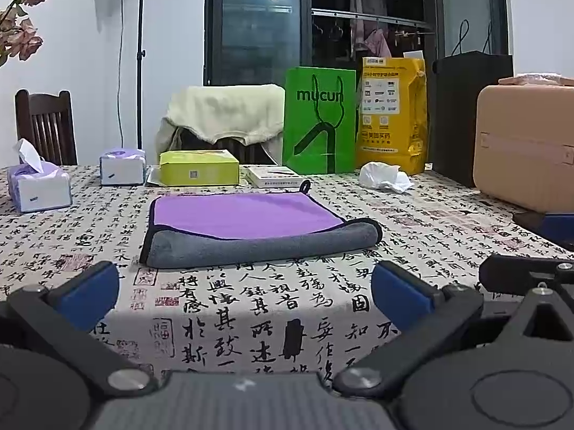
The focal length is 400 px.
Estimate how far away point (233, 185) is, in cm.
84.5
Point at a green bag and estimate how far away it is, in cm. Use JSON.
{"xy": [320, 121], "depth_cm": 97.0}
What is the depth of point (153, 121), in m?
2.25
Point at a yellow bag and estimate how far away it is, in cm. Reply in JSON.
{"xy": [394, 115], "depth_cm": 96.1}
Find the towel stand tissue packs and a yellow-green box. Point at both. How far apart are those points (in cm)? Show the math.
Towel stand tissue packs: pixel (38, 184), depth ≈ 59.7 cm
Yellow-green box: pixel (198, 167), depth ≈ 82.6 cm
Offset across the image ≈ 24.8 cm
Depth offset = 82.6 − 59.7 = 22.9 cm
Straight-line distance = √(offset across the image² + depth offset²) = √(24.8² + 22.9²) = 33.8 cm
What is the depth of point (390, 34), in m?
3.28
